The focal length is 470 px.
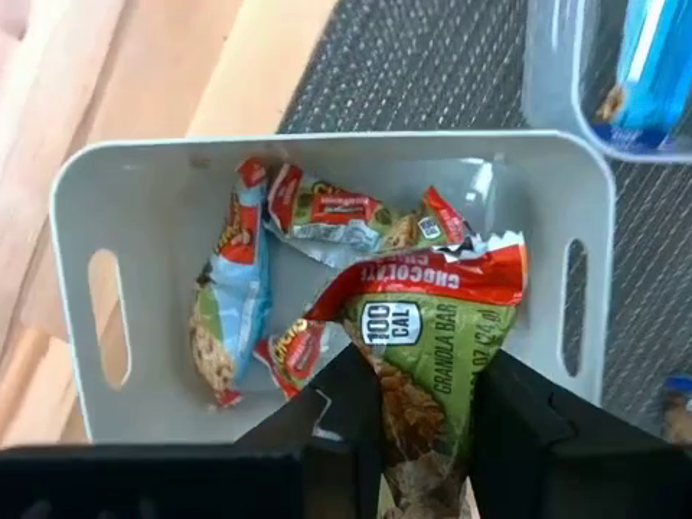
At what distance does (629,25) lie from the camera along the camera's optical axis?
193 mm

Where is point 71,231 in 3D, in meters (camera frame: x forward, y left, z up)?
(0.170, 0.097, 0.010)

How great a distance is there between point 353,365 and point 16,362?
26.2 centimetres

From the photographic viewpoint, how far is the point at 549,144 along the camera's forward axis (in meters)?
0.160

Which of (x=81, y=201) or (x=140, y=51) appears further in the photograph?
(x=140, y=51)

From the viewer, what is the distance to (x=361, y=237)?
0.216m

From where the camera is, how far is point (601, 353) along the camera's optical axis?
0.536 ft

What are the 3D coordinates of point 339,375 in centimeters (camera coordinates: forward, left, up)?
(7.8, 0.1, -1.9)

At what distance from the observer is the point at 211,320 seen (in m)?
0.231

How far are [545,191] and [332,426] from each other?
0.178 metres

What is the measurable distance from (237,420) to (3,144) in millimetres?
180

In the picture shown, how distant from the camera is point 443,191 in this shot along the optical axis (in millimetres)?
229

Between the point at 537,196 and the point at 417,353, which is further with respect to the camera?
the point at 537,196

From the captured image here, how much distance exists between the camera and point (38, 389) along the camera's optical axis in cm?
26.9

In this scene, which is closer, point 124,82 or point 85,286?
point 85,286

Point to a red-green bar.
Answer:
(424, 339)

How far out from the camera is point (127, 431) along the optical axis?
195 mm

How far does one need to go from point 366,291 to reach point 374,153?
14.3 centimetres
